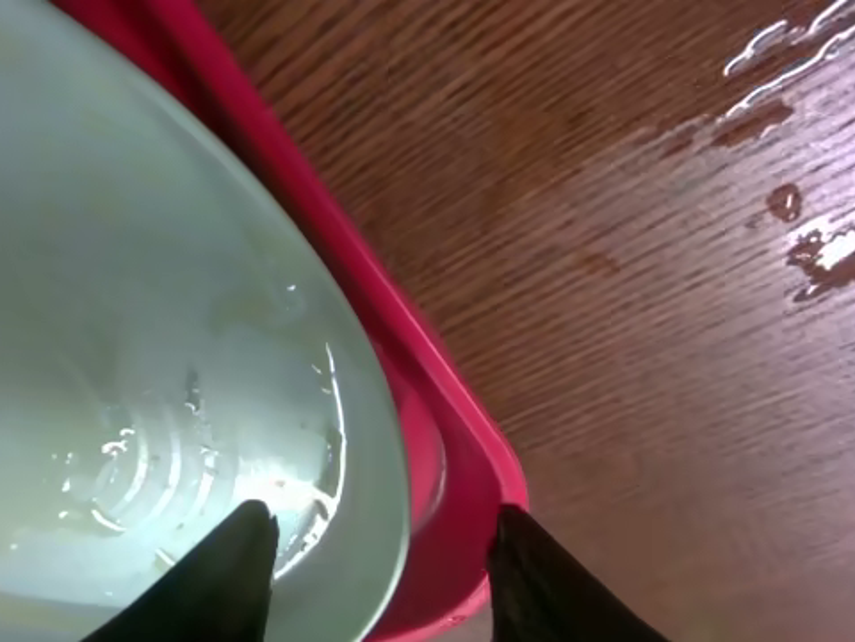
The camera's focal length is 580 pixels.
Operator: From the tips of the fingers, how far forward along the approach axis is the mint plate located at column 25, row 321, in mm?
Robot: Around 32 mm.
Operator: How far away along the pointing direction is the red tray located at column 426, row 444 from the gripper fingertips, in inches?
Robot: Around 1.1 in.
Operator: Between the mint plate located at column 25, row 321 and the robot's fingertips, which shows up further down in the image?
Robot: The robot's fingertips.
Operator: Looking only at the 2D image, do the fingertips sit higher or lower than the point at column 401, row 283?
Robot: Lower.
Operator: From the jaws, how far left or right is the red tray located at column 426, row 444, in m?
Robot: Right by 0.010 m.
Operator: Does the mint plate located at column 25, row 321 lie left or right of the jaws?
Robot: Left.
